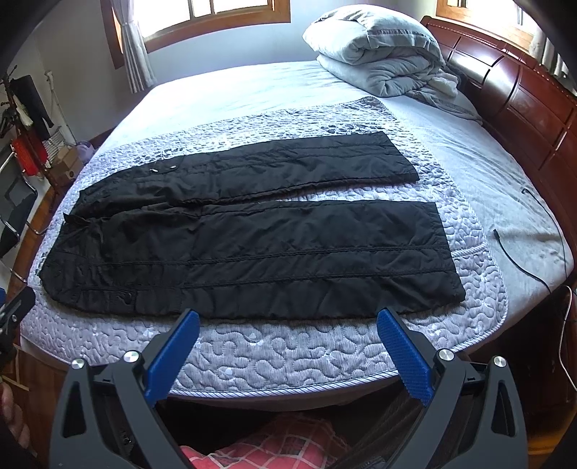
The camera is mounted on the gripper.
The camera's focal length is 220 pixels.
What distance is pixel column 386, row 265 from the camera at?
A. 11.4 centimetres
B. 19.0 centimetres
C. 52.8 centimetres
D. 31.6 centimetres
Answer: D. 31.6 centimetres
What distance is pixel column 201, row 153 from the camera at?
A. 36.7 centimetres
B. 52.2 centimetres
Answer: B. 52.2 centimetres
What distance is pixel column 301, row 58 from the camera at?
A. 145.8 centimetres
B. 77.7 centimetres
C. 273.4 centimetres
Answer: A. 145.8 centimetres
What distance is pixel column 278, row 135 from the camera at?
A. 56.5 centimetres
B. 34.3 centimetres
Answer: A. 56.5 centimetres
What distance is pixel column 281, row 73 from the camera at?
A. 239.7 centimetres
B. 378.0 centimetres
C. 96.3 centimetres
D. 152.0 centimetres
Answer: C. 96.3 centimetres
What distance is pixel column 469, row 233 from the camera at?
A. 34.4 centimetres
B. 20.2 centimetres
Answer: A. 34.4 centimetres
